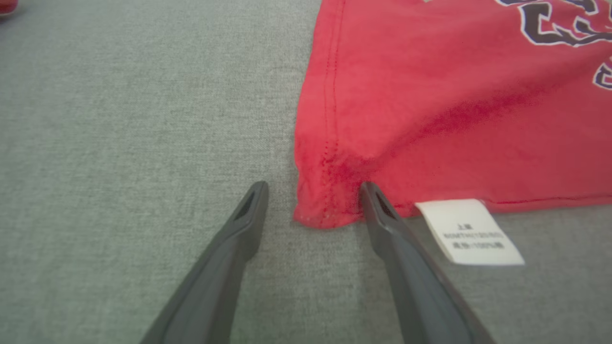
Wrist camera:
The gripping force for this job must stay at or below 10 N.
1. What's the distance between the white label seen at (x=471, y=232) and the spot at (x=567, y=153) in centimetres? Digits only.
9
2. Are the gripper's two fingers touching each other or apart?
The two fingers are apart.
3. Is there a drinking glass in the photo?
No, there isn't.
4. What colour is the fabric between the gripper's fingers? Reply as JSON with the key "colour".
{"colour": "red"}
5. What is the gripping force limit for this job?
The gripping force limit is 10 N.
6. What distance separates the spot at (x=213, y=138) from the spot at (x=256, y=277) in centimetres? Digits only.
7
